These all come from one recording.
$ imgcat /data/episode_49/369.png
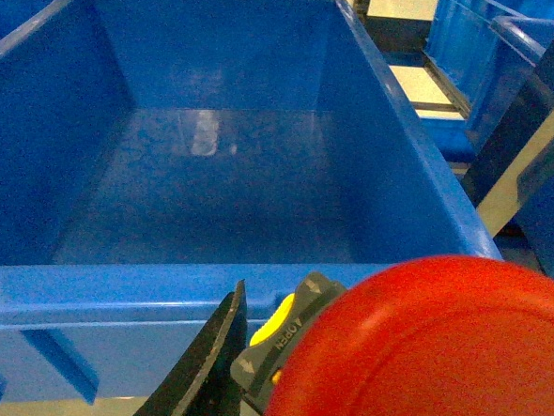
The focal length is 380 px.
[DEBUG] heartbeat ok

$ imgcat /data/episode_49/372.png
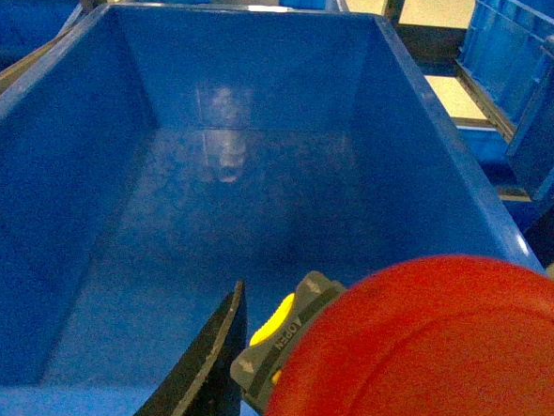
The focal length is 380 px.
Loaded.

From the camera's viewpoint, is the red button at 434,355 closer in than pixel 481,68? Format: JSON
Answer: {"result": true}
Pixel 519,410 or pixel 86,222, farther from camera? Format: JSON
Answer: {"result": "pixel 86,222"}
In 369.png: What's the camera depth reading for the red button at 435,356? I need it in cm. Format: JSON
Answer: {"result_cm": 5.7}
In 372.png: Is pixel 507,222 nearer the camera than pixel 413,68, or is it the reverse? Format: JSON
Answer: {"result": "pixel 507,222"}
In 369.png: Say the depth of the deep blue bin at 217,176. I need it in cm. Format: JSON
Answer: {"result_cm": 50.0}
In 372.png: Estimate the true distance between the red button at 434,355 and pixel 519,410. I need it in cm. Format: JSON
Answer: {"result_cm": 1.6}
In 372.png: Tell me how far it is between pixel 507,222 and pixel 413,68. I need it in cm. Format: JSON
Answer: {"result_cm": 21.6}
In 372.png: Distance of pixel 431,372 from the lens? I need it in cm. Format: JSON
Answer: {"result_cm": 6.7}
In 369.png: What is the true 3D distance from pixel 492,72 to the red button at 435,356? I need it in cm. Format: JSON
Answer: {"result_cm": 58.8}
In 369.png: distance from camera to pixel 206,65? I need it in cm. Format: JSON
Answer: {"result_cm": 58.1}
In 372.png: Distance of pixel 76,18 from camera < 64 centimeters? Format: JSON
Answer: {"result": false}
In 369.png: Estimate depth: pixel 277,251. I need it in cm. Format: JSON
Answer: {"result_cm": 41.1}
